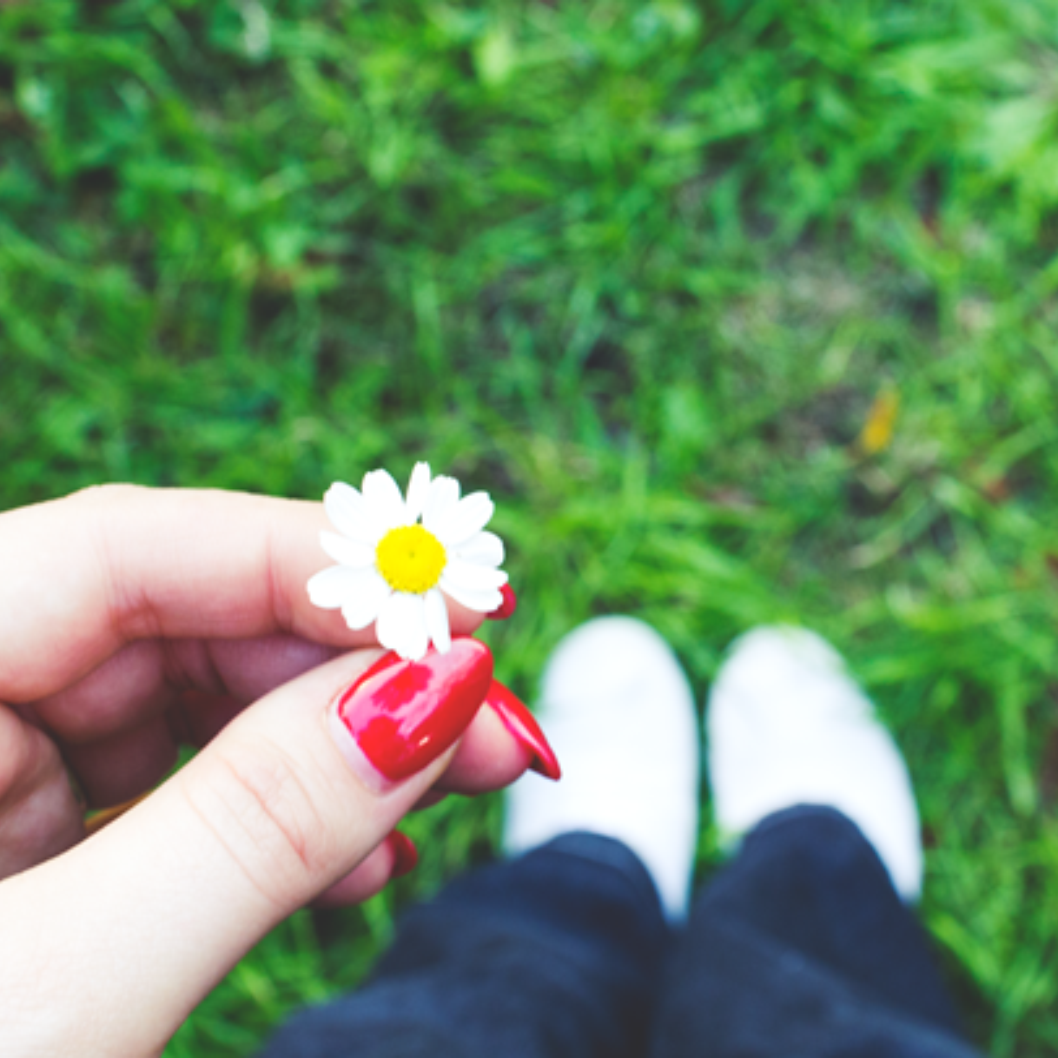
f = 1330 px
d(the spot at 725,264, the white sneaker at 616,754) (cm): 25.8
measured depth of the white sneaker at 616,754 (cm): 69.4
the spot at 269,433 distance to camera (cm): 64.5
